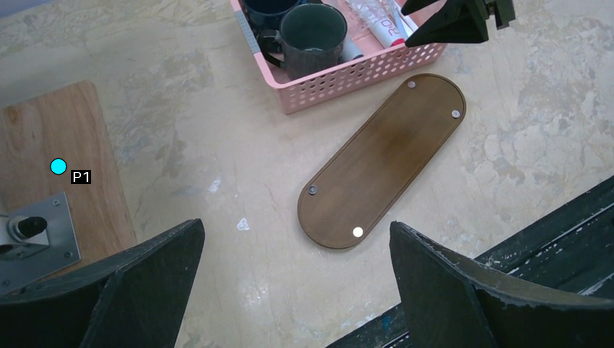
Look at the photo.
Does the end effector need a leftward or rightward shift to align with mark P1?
Left, no doubt.
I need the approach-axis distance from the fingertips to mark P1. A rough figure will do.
21 cm more.
